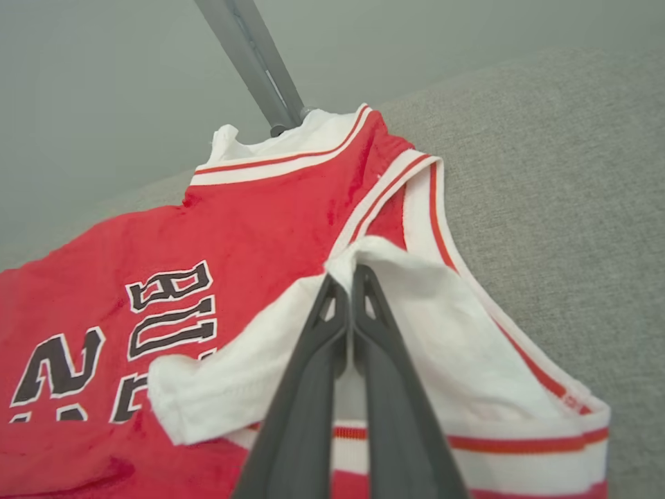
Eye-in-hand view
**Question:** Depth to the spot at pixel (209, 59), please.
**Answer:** 480 mm

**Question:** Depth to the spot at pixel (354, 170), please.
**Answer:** 195 mm

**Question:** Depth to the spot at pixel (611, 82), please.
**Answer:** 195 mm

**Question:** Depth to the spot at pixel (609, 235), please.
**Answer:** 141 mm

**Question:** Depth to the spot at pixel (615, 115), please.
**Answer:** 178 mm

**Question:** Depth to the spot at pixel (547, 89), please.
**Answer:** 209 mm

